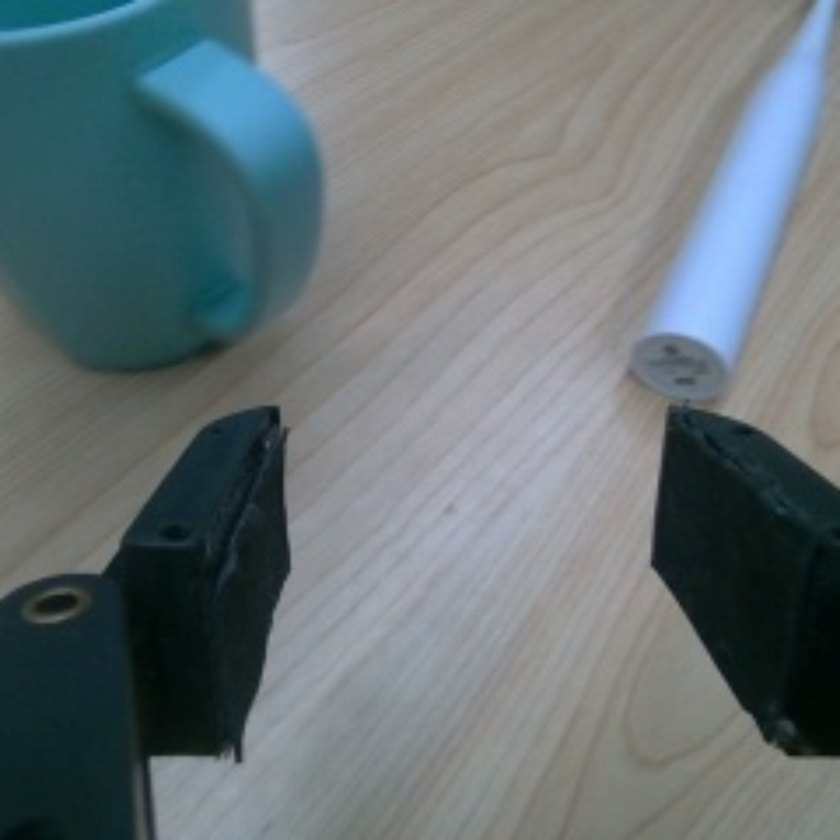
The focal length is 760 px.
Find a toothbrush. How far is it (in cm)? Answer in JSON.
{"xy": [687, 348], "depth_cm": 19.2}
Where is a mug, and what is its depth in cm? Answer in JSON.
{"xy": [85, 124], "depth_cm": 13.1}
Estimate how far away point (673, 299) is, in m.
0.198
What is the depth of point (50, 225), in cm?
14.9
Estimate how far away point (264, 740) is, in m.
0.159
